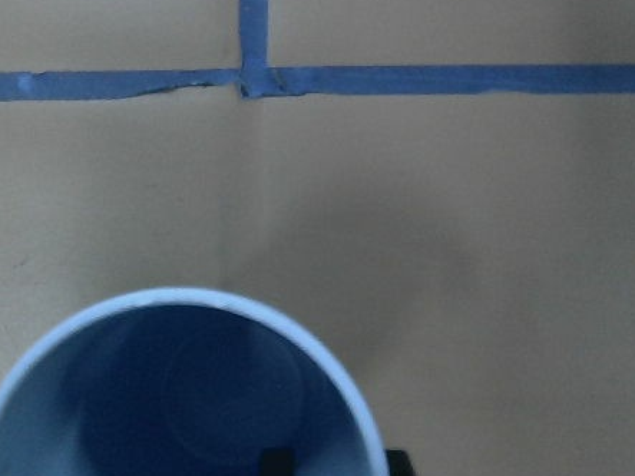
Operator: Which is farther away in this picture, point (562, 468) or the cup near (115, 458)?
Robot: Point (562, 468).
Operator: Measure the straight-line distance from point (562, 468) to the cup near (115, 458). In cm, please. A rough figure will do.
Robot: Approx. 15 centimeters.
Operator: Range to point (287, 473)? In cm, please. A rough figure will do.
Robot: Approx. 14 centimeters.
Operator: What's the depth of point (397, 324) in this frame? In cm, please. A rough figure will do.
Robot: Approx. 23 centimeters.
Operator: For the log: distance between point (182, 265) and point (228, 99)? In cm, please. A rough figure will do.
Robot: Approx. 6 centimeters.
